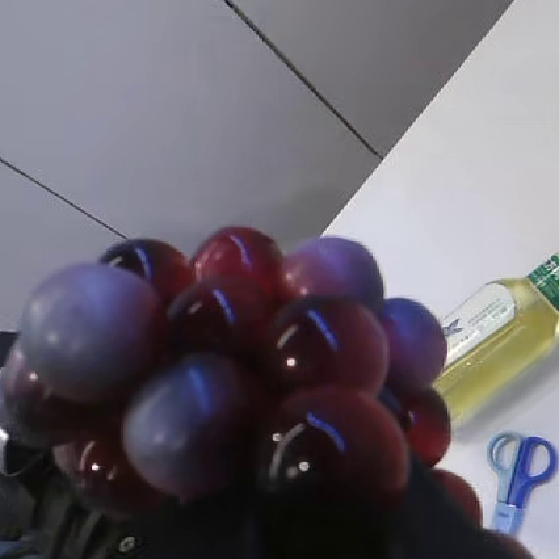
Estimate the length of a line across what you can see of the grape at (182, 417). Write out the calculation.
Physical size ~ 1.8 cm
Opposite edges: (140, 389), (244, 458)
Size in the image = sqrt((244 - 140)**2 + (458 - 389)**2) = 125 px
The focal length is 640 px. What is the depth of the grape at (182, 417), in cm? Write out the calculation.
Depth = focal length * physical size / size in the image = 640 * 1.8 / 125 = 9.2 cm
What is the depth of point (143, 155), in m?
1.003
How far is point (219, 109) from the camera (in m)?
1.014
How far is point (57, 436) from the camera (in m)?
0.105
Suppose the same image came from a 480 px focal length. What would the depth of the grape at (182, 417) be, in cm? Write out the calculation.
Depth = focal length * physical size / size in the image = 480 * 1.8 / 125 = 6.9 cm
